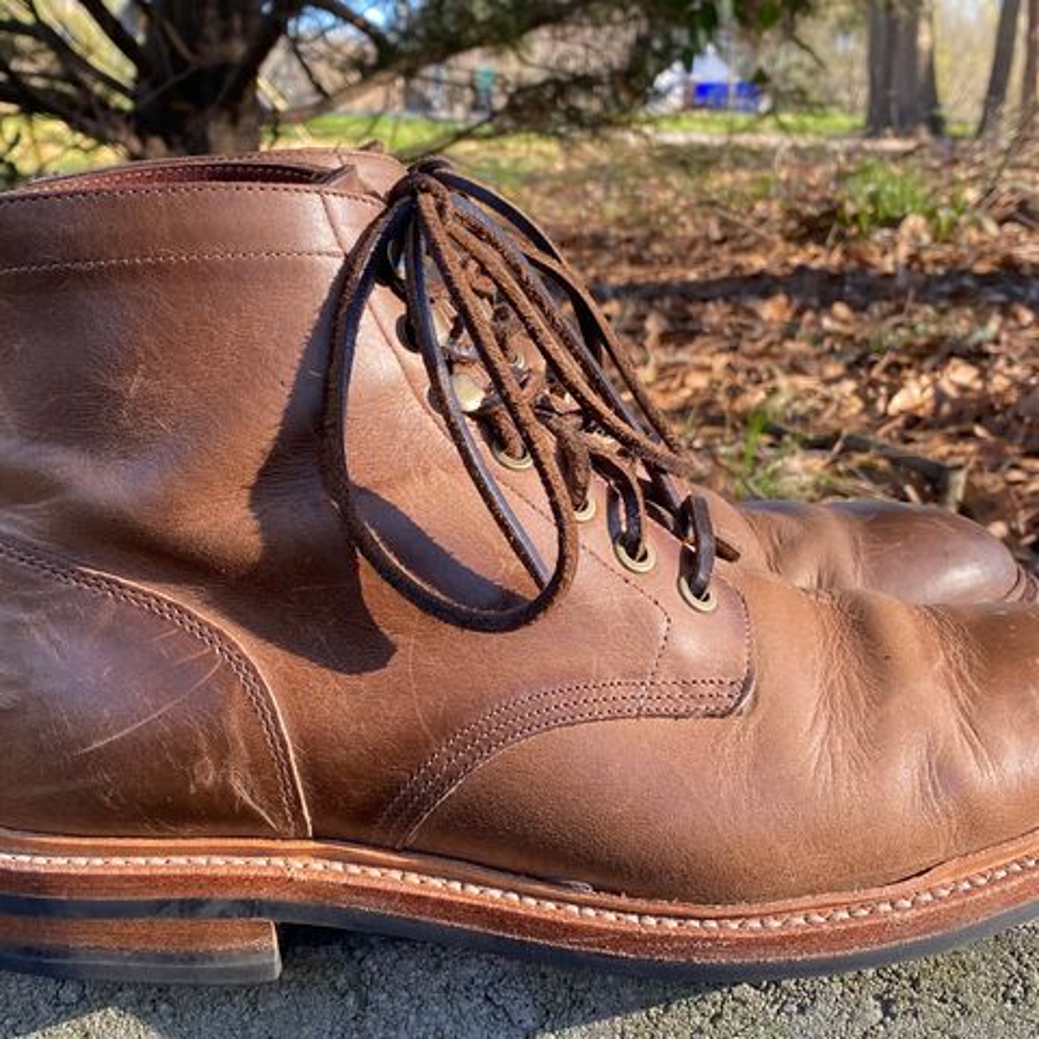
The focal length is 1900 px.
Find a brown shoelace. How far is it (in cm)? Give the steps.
Location: (498, 390)
Endpoints: (395, 187), (693, 602)
Span in pixels = √((693 - 395)² + (602 - 187)²) = 511 px
True span ≈ 12.0 cm
Depth = focal length · true span / span in pixels = 1900 · 12.0 / 511 = 44.6 cm
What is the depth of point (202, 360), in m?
0.42
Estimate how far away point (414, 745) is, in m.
0.43
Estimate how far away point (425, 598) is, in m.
0.43
